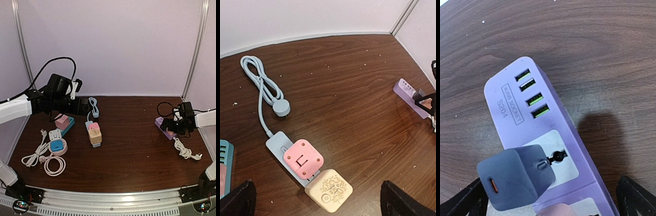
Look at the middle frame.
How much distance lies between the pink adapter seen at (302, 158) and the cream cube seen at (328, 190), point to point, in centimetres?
It's about 7.8cm.
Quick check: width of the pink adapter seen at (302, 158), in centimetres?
About 6.5cm.
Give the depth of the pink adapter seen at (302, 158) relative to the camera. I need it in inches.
It's 10.4in away.
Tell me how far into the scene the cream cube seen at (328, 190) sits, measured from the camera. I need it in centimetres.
Approximately 21.2cm.
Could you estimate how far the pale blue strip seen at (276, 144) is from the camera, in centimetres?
About 28.5cm from the camera.
